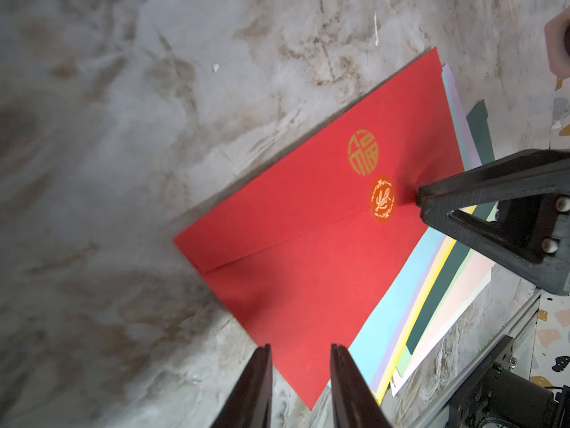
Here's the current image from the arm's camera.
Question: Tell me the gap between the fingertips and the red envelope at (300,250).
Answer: 4.9 cm

